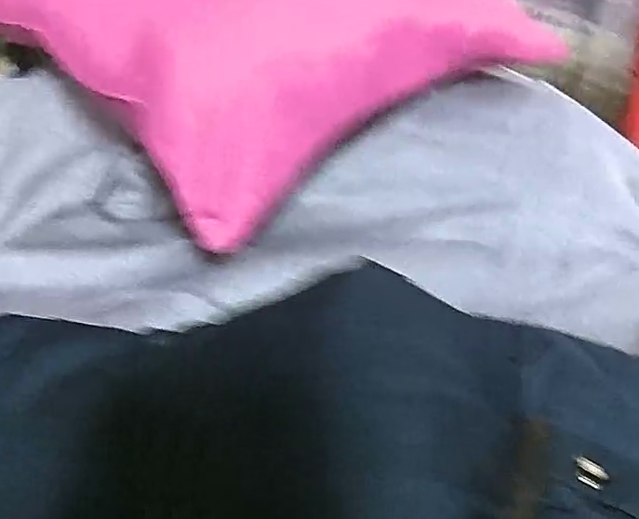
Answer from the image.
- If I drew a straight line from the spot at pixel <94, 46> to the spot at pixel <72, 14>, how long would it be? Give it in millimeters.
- ~42 millimeters
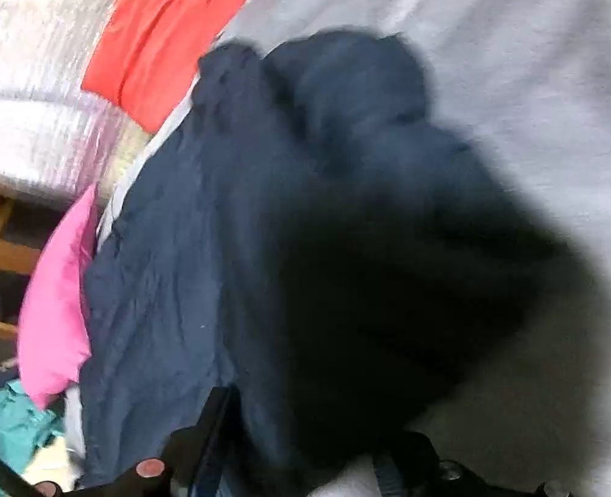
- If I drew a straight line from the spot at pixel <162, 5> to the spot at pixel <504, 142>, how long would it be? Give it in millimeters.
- ~810 millimeters
